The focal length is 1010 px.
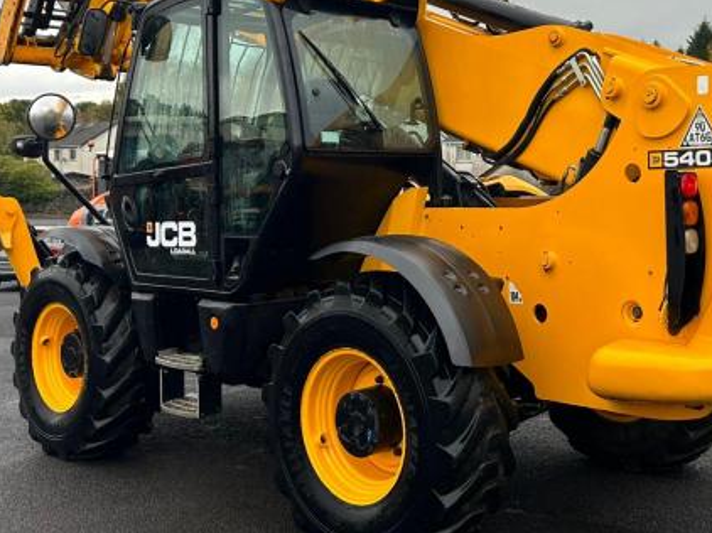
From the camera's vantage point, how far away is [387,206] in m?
5.16

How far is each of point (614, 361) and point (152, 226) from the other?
2875 mm

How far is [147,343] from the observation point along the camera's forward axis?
19.1 feet

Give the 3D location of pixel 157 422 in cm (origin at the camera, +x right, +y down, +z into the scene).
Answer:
(-137, 108, 748)

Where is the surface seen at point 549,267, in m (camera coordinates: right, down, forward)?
(0.82, 0.01, 4.30)

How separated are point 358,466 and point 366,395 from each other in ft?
1.20

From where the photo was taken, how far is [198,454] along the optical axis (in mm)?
6512

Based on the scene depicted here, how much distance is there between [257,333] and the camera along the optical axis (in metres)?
5.22

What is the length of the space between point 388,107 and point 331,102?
348 mm

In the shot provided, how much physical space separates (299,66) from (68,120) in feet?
6.41

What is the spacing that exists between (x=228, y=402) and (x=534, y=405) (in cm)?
352

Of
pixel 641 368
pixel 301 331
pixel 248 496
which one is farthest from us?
pixel 248 496

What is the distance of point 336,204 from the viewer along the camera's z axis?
16.5ft

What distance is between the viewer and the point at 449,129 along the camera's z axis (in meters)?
5.28

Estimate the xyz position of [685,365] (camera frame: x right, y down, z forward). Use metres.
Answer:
(1.25, 0.38, 3.77)

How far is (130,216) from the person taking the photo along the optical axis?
235 inches

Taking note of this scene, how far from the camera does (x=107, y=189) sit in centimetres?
629

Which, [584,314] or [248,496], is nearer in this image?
[584,314]

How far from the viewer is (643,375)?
3870mm

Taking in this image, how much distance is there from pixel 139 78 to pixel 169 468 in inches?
89.5

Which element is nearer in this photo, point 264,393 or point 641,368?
point 641,368

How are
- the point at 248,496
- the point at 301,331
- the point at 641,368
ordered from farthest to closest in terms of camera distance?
1. the point at 248,496
2. the point at 301,331
3. the point at 641,368

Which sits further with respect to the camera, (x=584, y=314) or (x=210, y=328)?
(x=210, y=328)
